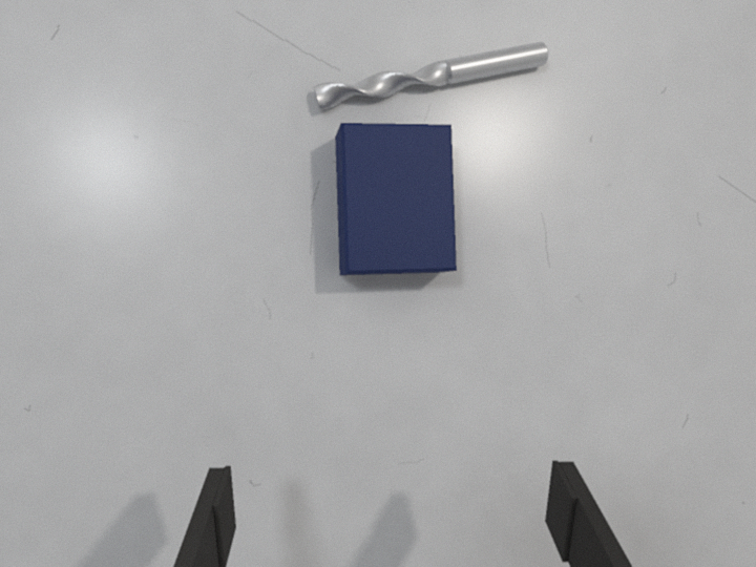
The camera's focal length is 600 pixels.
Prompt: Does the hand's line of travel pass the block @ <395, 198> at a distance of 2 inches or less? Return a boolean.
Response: False

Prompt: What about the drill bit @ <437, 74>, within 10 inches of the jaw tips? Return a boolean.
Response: True

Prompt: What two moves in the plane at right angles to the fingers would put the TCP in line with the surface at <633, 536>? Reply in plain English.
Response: Correction is 4.0 inches right and 2.7 inches down.

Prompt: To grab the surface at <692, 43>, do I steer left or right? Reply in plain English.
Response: Right for the surface at <692, 43>.

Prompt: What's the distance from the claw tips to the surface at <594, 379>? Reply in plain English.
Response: Distance is 4.5 inches.

